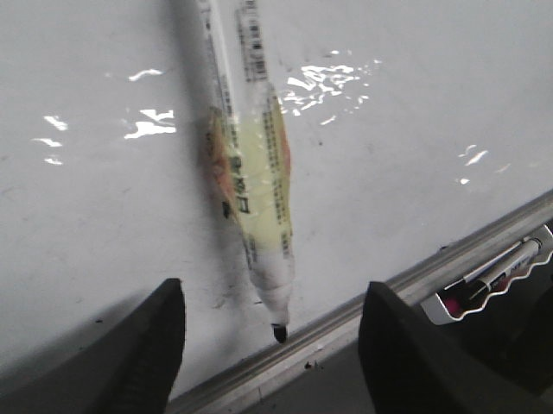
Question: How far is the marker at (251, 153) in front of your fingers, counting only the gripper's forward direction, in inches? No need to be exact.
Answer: 1 inch

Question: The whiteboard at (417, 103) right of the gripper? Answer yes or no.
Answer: Yes

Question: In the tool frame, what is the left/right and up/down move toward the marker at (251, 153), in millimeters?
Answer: 7 millimeters to the left / 38 millimeters up

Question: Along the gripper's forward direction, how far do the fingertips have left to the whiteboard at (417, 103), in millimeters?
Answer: 103 millimeters

